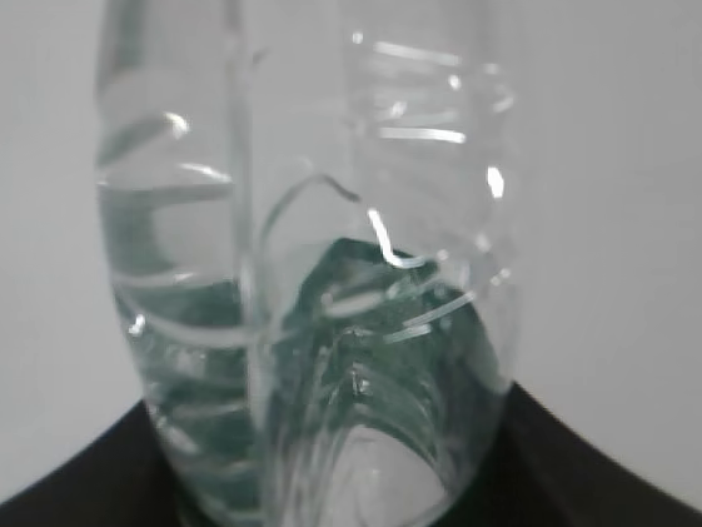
- true distance the spot at pixel (3, 272) to the spot at pixel (15, 394): 6.7 cm
- the spot at pixel (0, 476) observed depth: 32.0 cm
- the spot at pixel (522, 497)/the spot at pixel (15, 394) farther from lens: the spot at pixel (15, 394)
